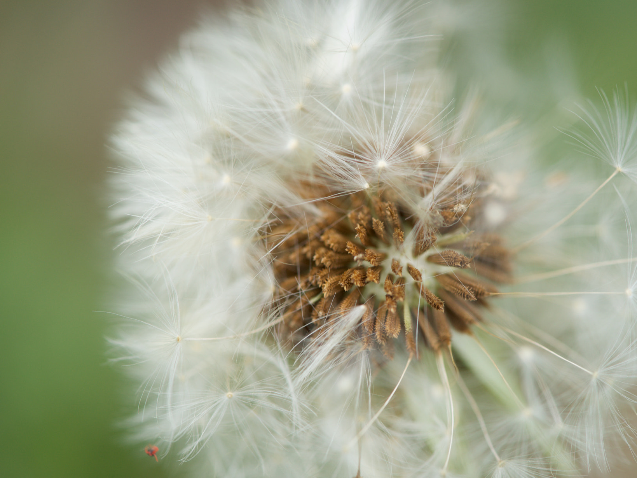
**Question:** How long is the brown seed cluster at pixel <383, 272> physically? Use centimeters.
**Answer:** It comes to about 1.5 cm.

